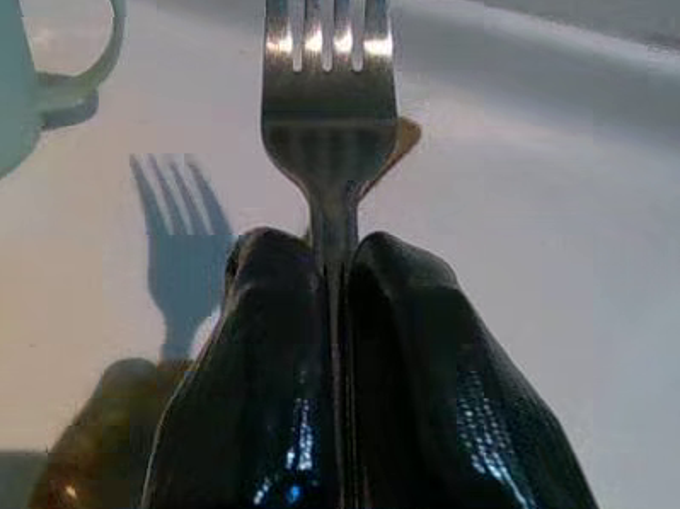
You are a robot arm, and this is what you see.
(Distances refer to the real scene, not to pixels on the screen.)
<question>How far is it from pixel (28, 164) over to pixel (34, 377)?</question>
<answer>Roughly 8.5 centimeters.</answer>
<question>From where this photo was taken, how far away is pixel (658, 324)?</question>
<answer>Looks like 22.0 centimeters.</answer>
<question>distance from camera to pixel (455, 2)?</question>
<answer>Estimated at 25.4 centimeters.</answer>
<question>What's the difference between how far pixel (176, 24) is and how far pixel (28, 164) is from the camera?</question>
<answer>6.3 centimeters behind.</answer>
